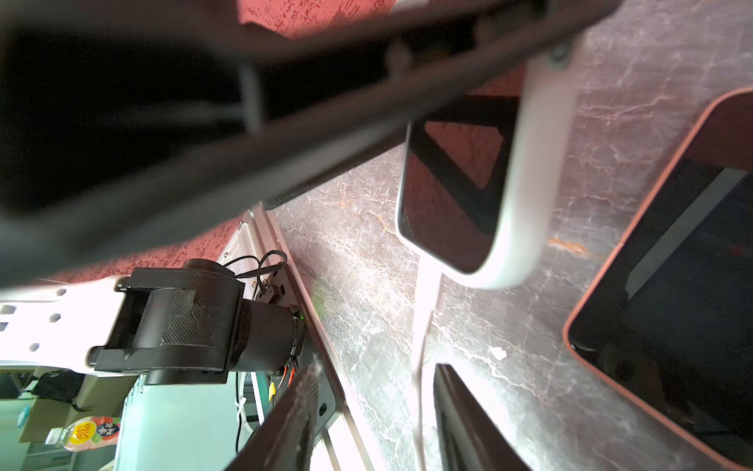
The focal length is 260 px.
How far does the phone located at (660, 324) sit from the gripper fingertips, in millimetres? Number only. 139
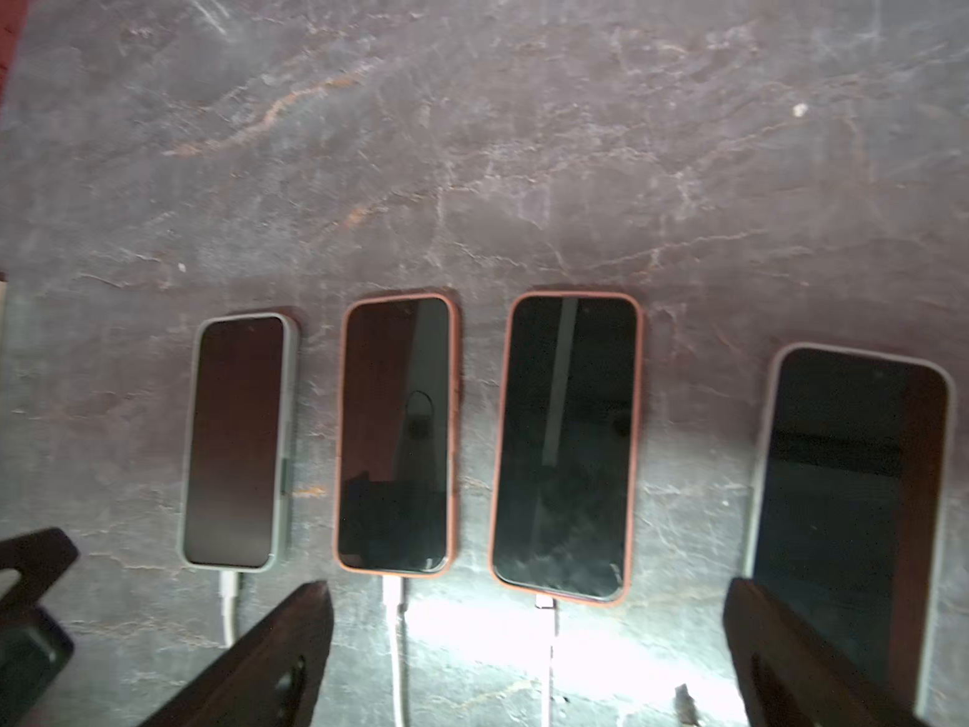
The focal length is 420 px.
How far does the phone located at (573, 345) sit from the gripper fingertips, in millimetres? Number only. 155
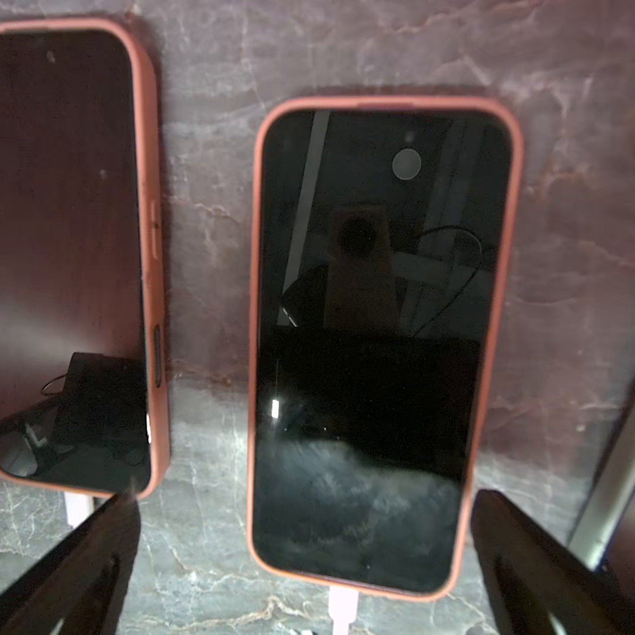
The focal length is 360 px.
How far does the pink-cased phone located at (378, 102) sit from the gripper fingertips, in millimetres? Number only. 109
